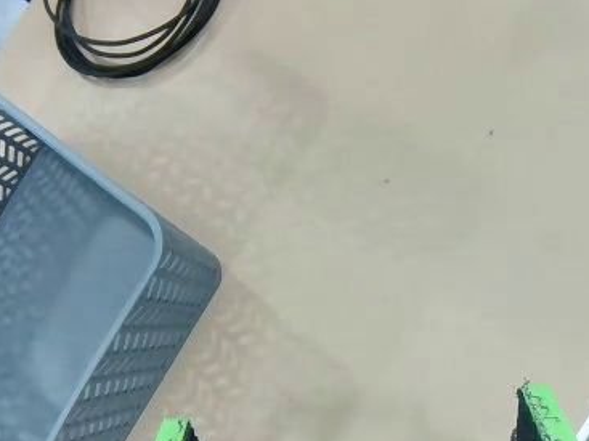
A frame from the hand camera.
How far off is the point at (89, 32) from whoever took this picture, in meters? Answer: ~0.476 m
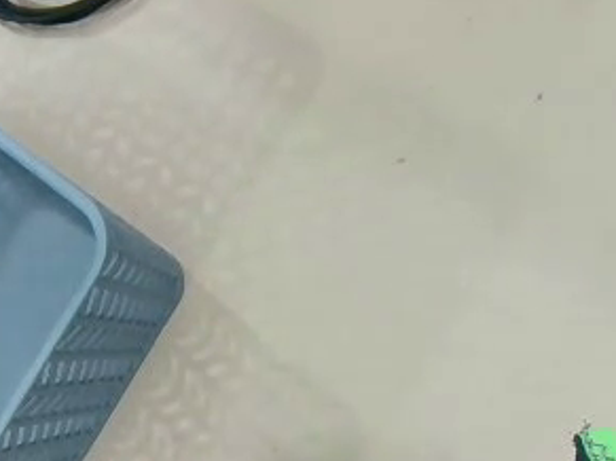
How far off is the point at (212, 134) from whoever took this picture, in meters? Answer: ~0.423 m
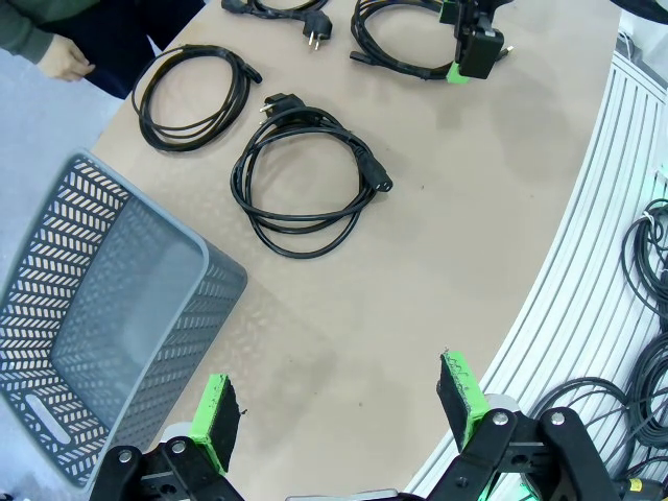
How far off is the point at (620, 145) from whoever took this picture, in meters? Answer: ~0.406 m
